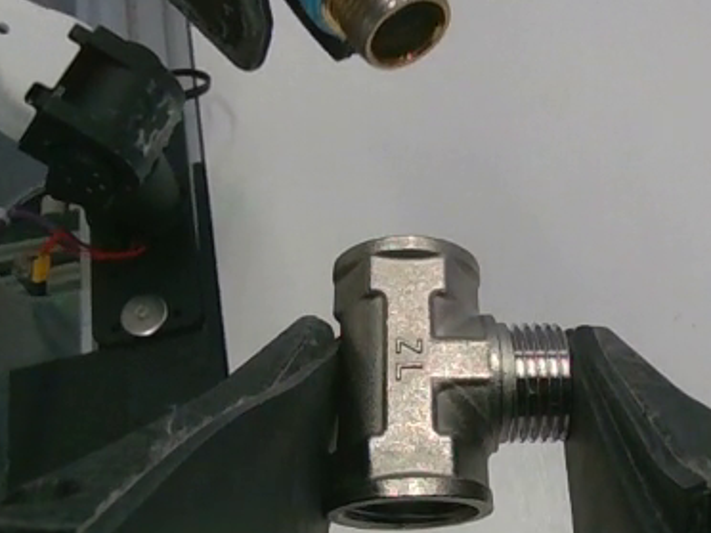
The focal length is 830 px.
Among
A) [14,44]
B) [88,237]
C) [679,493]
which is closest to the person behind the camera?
[679,493]

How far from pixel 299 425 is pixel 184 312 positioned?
0.46 meters

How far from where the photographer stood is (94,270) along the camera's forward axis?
0.58m

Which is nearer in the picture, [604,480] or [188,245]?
[604,480]

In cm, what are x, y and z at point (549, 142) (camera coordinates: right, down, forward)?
(14.8, -9.4, 60.8)

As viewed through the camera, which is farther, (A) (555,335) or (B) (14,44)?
(B) (14,44)

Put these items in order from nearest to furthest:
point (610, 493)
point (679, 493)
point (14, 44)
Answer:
1. point (679, 493)
2. point (610, 493)
3. point (14, 44)

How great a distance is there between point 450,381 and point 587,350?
0.071 ft

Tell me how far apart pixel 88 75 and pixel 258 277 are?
0.567 feet

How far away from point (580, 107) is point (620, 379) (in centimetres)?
55.3

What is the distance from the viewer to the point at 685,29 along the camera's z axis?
0.65m

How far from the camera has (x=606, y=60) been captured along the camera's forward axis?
64.3 centimetres

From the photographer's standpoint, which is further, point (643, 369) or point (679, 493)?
point (643, 369)

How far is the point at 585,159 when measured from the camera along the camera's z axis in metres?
0.60

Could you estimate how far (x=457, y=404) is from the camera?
0.13m

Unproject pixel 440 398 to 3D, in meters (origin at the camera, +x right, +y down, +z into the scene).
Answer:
(0.013, 0.020, 0.126)

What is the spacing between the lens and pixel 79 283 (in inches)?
22.93

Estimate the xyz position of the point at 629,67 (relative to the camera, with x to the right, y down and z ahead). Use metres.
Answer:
(0.221, -0.160, 0.636)

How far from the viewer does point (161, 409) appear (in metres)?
0.53

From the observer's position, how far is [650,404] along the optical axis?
0.10 metres

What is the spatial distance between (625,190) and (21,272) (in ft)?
1.39

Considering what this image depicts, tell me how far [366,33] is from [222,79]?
543mm

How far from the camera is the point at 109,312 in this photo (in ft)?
1.85
